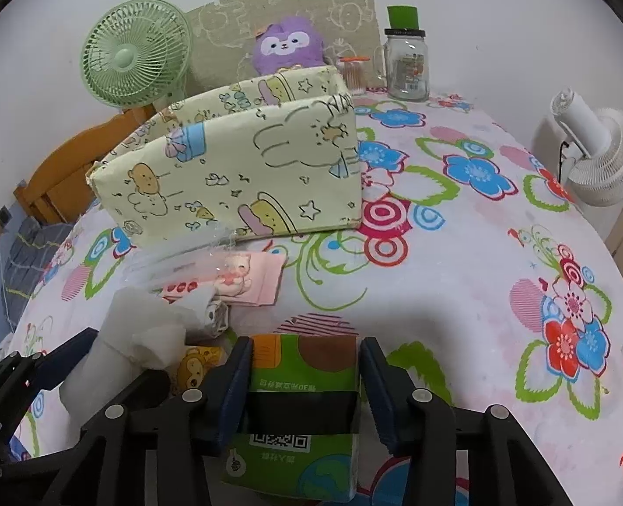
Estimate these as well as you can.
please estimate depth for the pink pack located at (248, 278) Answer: Around 168 mm.
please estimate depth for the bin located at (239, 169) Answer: Around 152 mm.
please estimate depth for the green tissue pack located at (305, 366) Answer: Around 104 mm.
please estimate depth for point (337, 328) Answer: Around 143 mm.
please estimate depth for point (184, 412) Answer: Around 62 mm.
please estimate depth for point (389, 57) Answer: Around 362 mm.
